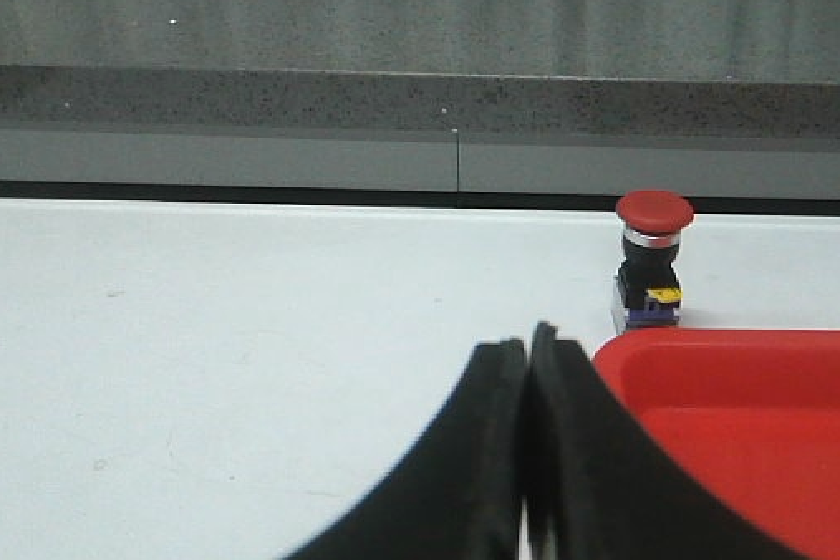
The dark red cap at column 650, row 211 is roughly 0.037 meters across.
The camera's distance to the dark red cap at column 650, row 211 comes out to 0.402 meters.
